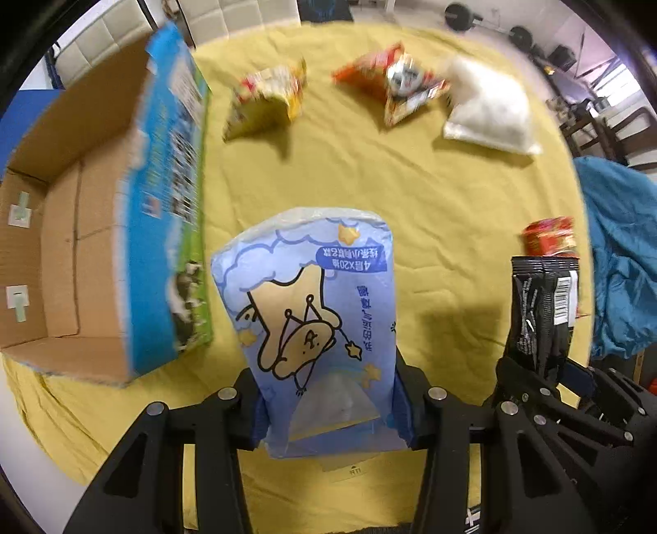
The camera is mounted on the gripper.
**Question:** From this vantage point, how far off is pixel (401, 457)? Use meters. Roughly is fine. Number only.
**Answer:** 0.21

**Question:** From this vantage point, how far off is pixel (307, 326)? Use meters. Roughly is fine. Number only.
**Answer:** 0.08

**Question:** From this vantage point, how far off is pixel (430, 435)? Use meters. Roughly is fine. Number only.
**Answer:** 0.06

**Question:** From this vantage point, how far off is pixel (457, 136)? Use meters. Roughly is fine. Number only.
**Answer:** 0.21

